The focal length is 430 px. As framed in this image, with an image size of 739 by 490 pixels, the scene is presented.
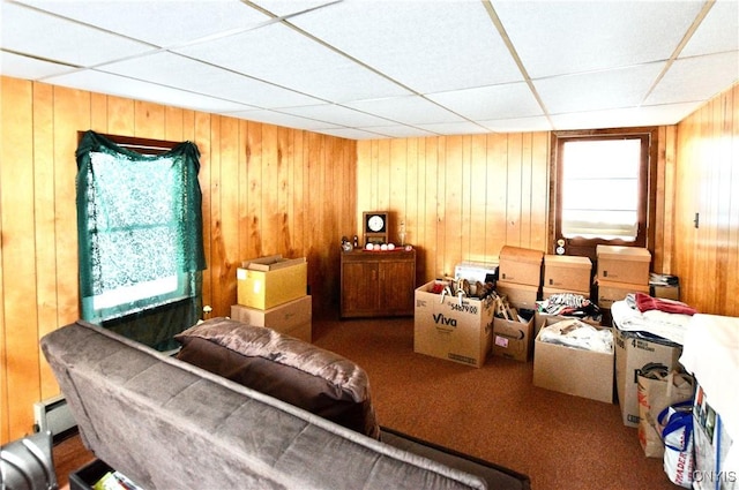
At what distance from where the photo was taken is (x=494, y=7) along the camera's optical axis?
4.50 ft

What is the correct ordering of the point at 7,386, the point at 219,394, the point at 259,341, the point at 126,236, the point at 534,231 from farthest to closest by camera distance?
the point at 534,231 > the point at 126,236 > the point at 7,386 > the point at 259,341 > the point at 219,394

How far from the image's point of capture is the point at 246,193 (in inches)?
146

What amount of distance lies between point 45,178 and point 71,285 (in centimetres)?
64

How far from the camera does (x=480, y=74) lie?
215 centimetres

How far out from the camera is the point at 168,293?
3.13m

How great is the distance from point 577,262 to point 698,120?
1415mm

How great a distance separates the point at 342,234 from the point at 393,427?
112 inches

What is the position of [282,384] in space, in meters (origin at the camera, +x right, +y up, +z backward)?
(-0.28, -0.45, -1.38)

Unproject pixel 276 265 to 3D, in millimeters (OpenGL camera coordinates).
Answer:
(-801, -179, -3670)

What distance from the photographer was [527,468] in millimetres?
2242

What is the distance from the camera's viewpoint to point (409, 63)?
1981 mm

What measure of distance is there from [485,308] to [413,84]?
1.97 m

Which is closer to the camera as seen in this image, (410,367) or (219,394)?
(219,394)

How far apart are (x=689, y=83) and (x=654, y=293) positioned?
1797 mm

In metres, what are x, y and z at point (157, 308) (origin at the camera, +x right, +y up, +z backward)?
(-1.51, -0.45, -3.04)

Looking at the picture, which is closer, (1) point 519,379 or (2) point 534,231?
(1) point 519,379

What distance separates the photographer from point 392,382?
3.22 meters

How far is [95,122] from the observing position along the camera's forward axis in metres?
2.61

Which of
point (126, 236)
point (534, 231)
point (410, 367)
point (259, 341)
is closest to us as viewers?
point (259, 341)

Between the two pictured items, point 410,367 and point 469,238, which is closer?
point 410,367

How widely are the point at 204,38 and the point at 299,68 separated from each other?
513mm

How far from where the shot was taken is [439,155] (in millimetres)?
4754
